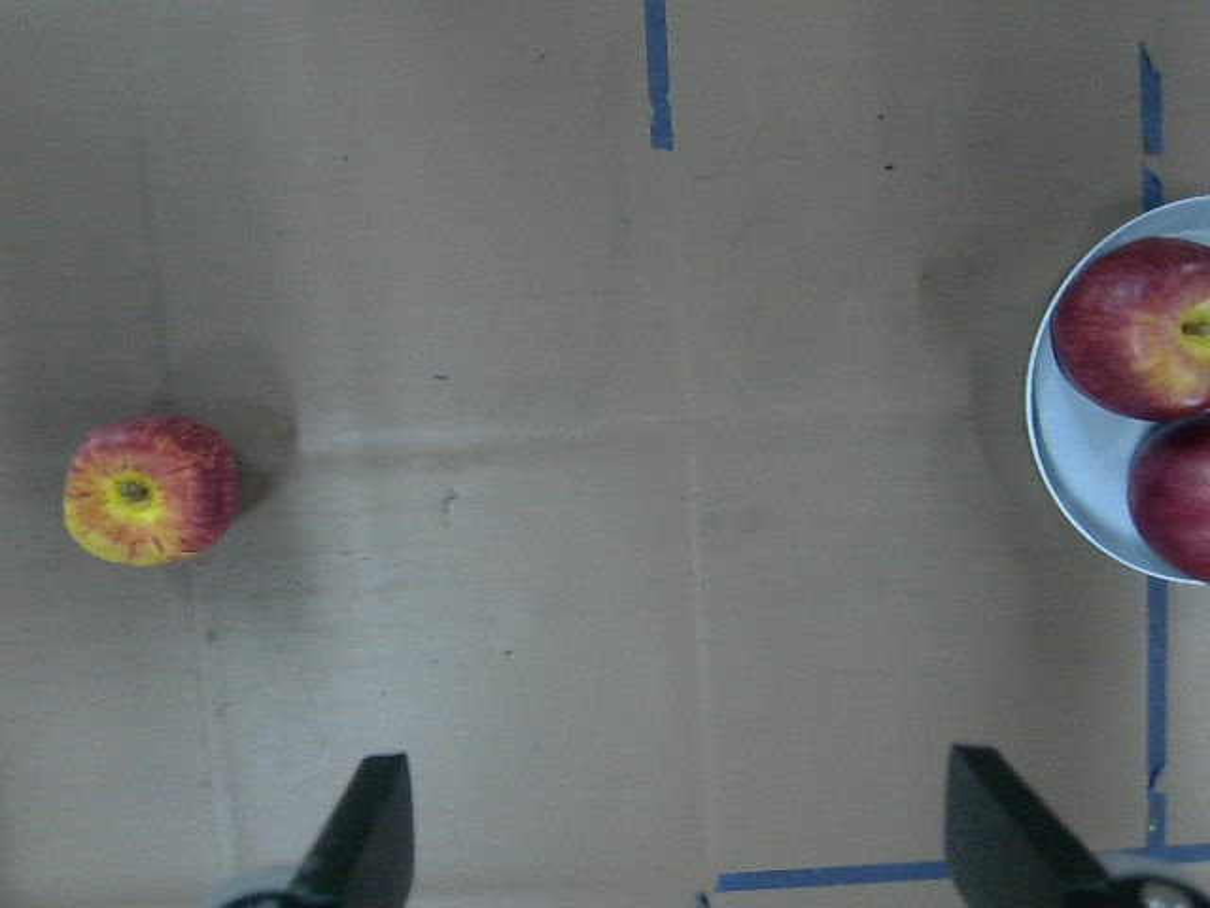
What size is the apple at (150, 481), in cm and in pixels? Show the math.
Physical size ≈ 6.4 cm
Edges: (150, 417), (150, 564)
Size in pixels = 564 - 417 = 147 px
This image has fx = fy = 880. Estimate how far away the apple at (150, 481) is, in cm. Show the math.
Distance = focal length · physical size / size in pixels = 880 · 6.4 / 147 = 38.3 cm
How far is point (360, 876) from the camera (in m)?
0.117
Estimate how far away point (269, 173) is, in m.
0.418
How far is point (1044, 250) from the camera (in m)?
0.423
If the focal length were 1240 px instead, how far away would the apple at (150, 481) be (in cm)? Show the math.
Distance = focal length · physical size / size in pixels = 1240 · 6.4 / 147 = 54.0 cm
